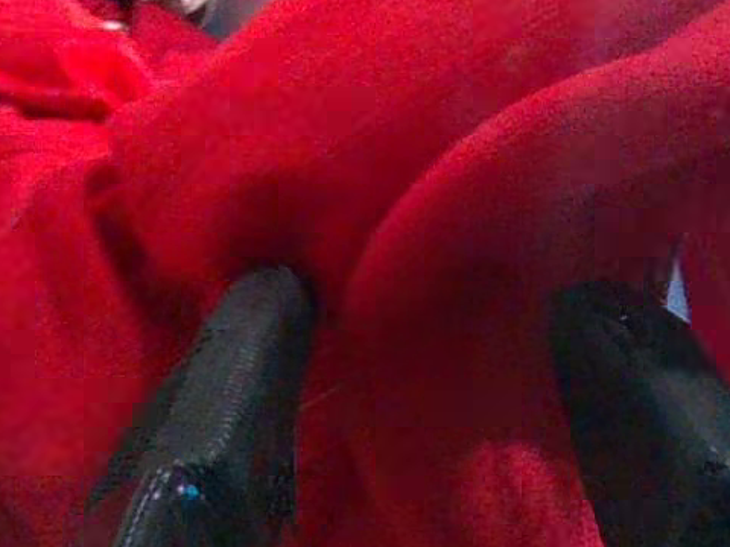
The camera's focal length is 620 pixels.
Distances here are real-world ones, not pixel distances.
The spot at pixel (x=679, y=493) and the spot at pixel (x=268, y=69): distance?
Answer: 8.0 centimetres
How much more depth does the spot at pixel (x=729, y=328) have than the spot at pixel (x=679, y=493)?
Answer: 3.4 centimetres
How far from the camera would you say the spot at pixel (x=268, y=69) is?
Answer: 9.6 centimetres
